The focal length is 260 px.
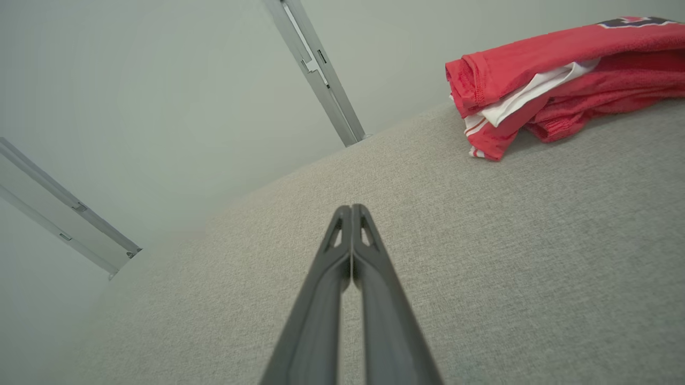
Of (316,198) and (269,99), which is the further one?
(269,99)

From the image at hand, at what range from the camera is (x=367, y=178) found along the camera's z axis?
33.5 cm

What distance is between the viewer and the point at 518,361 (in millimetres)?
141

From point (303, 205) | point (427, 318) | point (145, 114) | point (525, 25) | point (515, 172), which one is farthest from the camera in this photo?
point (145, 114)

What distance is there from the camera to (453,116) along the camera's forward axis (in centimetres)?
35.7

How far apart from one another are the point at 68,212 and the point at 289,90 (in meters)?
0.90

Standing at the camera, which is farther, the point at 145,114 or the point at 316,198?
the point at 145,114

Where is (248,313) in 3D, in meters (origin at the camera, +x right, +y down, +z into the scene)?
(-0.092, 0.122, 0.260)

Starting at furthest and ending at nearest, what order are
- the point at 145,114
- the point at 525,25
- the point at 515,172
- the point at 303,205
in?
the point at 145,114, the point at 525,25, the point at 303,205, the point at 515,172

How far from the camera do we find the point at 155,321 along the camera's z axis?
326 millimetres

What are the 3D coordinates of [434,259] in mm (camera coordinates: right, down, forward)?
(73, 54, 206)

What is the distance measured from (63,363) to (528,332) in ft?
2.00

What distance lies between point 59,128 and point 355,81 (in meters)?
0.84

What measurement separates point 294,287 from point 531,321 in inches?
7.47

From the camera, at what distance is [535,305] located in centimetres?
15.5

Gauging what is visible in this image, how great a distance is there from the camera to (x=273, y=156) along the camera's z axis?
29.59 inches

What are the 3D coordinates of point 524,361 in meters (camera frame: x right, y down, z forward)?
(0.101, 0.094, 0.139)

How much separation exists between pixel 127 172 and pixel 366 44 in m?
0.80

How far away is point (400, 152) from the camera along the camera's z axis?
0.35 meters

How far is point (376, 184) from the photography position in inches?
12.35

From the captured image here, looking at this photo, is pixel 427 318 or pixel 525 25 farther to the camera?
pixel 525 25

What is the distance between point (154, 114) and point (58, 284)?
632 mm

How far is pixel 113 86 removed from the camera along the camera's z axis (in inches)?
25.19
